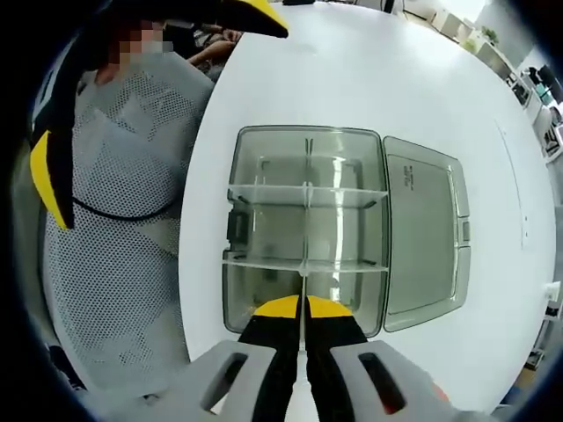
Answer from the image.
Measured in 3D, the distance from the surface at (333, 339) to the surface at (261, 313) is 1.5 inches.
From the viewpoint of this photo, the surface at (442, 291) is 5.1 inches away.
The surface at (416, 262) sits 5.2 inches from the camera.
In this photo, of the surface at (220, 241) and the surface at (261, 313), the more distant one is the surface at (220, 241).
Given the surface at (333, 339) and the surface at (289, 292), the farther one from the lens is the surface at (289, 292).
Measured from the camera, the surface at (145, 179) is 6.5 inches away.
The direct distance between the surface at (442, 291) and the surface at (289, 292) works out to 6.1 inches.
